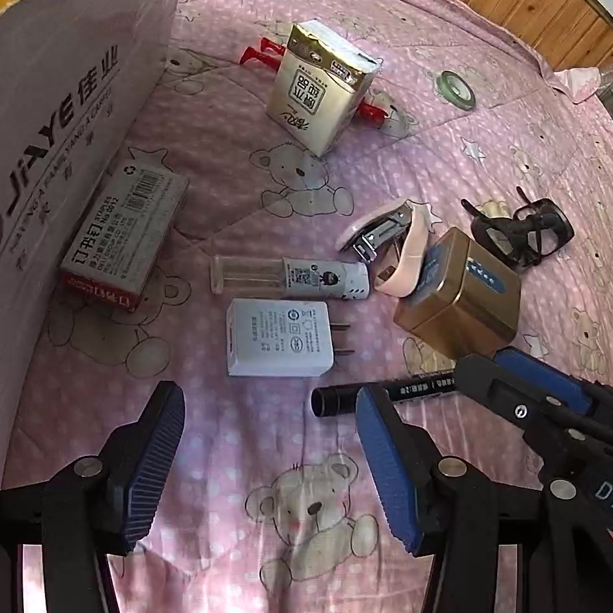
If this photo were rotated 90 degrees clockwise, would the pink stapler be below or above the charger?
below
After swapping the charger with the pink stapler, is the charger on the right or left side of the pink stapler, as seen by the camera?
right
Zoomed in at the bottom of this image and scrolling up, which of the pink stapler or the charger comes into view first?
the charger
